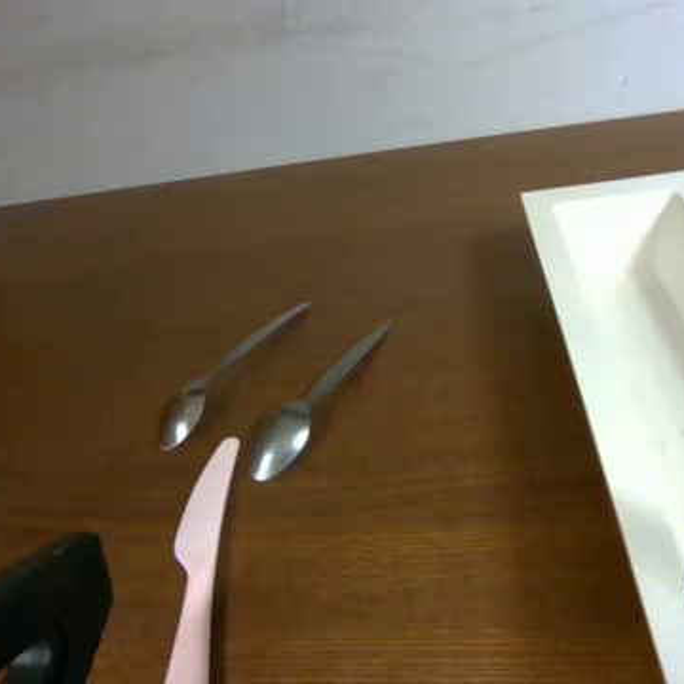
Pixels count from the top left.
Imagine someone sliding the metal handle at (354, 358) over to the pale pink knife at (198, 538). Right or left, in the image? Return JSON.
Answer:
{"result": "left"}
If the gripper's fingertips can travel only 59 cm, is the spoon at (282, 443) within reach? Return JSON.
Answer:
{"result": true}
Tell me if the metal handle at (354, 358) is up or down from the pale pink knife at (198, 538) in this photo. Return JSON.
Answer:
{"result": "up"}
